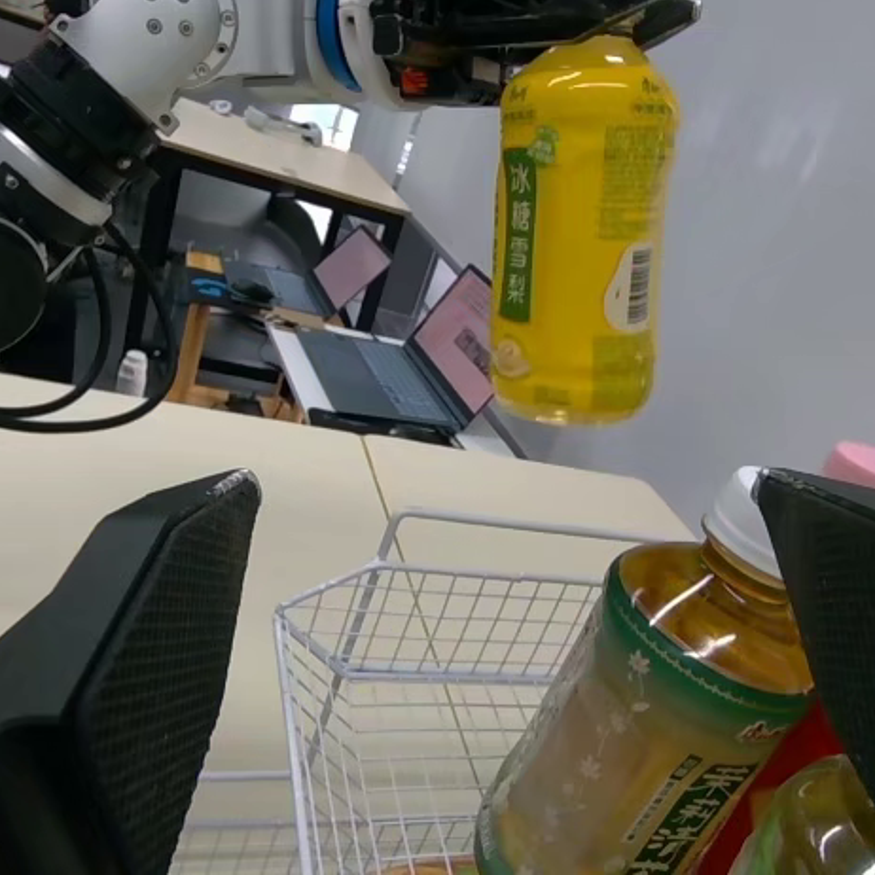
Between the small yellow bottle at (589, 108) and the laptop at (428, 381), the distance is 1030 mm.
In this image, the depth of the laptop at (428, 381) is roughly 1229 mm.
The width across the small yellow bottle at (589, 108) works out to 49 mm.
End to end, the small yellow bottle at (589, 108) spans about 113 mm.
Relative to the camera, the small yellow bottle at (589, 108) sits at a depth of 202 mm.
